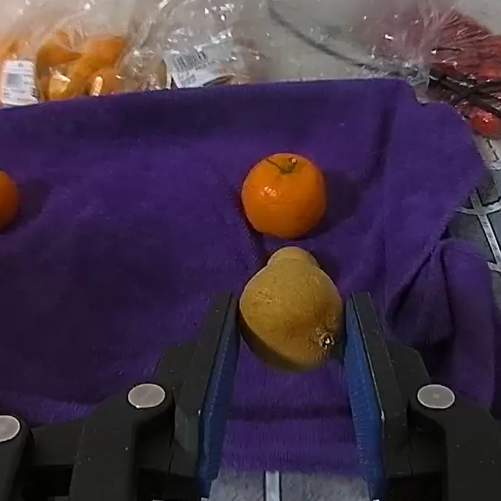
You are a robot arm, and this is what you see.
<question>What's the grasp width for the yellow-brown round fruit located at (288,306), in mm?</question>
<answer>I'd estimate 25 mm.</answer>
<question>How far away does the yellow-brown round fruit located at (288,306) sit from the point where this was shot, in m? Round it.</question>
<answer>0.11 m or so.</answer>
